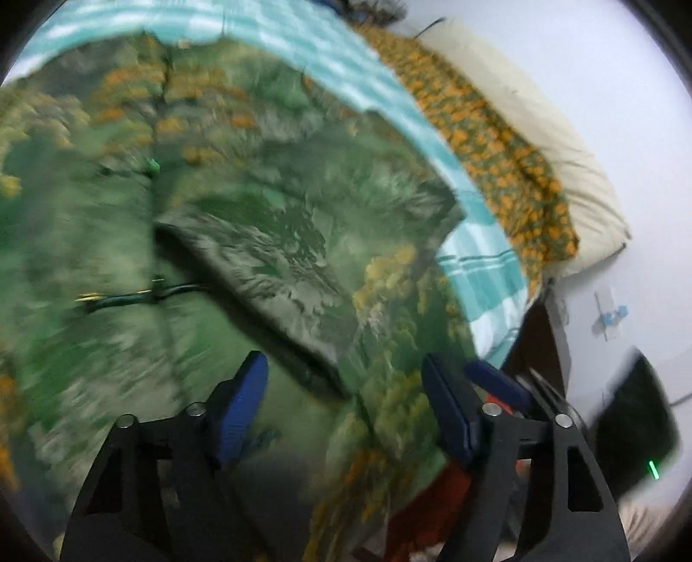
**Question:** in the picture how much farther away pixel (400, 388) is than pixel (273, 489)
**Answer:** My estimate is 0.081 metres.

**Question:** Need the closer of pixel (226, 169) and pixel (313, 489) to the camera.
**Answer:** Pixel (313, 489) is closer to the camera.

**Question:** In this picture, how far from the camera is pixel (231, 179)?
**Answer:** It's about 0.167 metres away.

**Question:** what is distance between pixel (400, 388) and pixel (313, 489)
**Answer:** The distance is about 0.100 metres.

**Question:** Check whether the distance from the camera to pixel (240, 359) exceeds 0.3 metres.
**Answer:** no

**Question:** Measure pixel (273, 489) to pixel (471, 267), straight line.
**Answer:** Just about 0.430 metres.

